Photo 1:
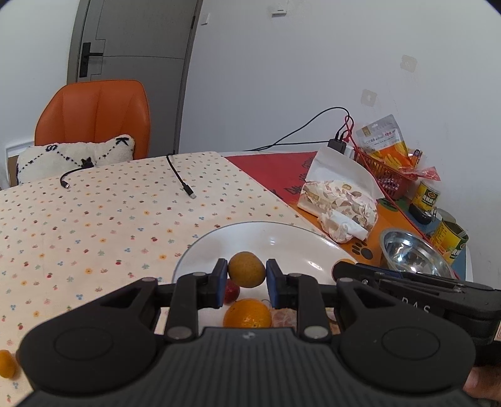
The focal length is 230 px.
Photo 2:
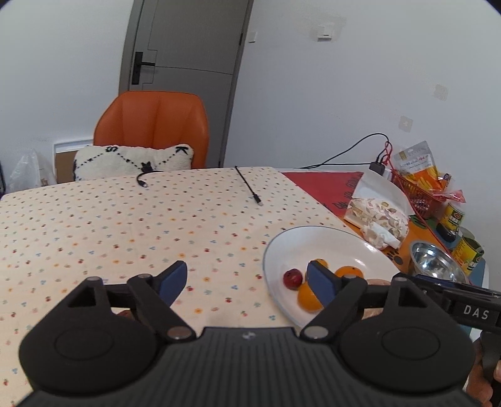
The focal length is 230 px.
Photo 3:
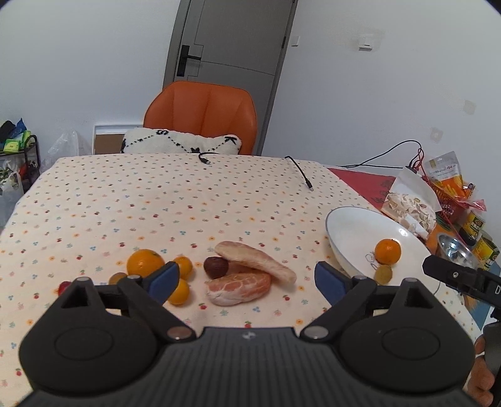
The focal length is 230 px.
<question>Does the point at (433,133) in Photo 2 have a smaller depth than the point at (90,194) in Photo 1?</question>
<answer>No</answer>
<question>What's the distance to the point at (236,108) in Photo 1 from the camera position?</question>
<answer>Approx. 46.3 inches</answer>
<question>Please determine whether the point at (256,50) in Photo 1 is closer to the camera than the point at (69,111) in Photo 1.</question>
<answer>No</answer>
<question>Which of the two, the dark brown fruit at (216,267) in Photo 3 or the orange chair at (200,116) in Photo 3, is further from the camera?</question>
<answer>The orange chair</answer>
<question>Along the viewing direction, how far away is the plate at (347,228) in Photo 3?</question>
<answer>Approx. 13.7 inches</answer>
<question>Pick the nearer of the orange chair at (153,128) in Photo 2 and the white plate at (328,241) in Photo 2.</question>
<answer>The white plate</answer>
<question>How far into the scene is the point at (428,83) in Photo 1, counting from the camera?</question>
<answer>Approx. 18.9 inches</answer>
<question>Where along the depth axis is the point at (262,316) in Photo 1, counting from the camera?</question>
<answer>Approx. 6.6 inches</answer>
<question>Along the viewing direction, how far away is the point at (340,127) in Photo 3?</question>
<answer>Approx. 45.9 inches</answer>
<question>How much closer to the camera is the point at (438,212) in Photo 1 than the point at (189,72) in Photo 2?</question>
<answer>41.3 inches</answer>
